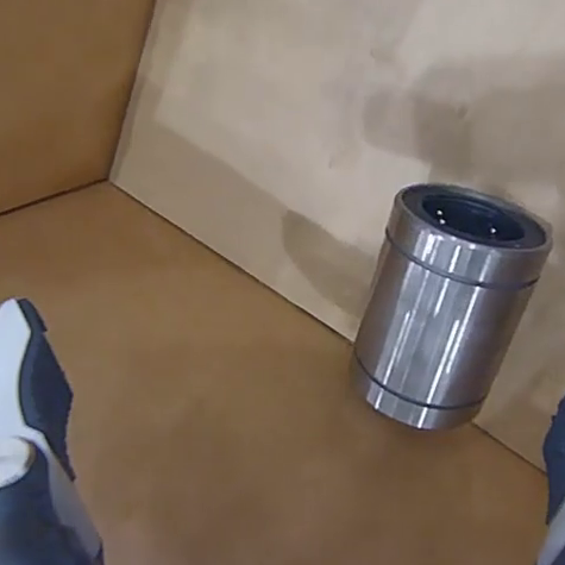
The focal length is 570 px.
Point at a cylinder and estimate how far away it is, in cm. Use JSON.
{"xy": [462, 258], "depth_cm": 15.2}
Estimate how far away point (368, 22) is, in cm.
19.3
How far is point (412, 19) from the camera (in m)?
0.187
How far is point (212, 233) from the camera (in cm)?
25.2
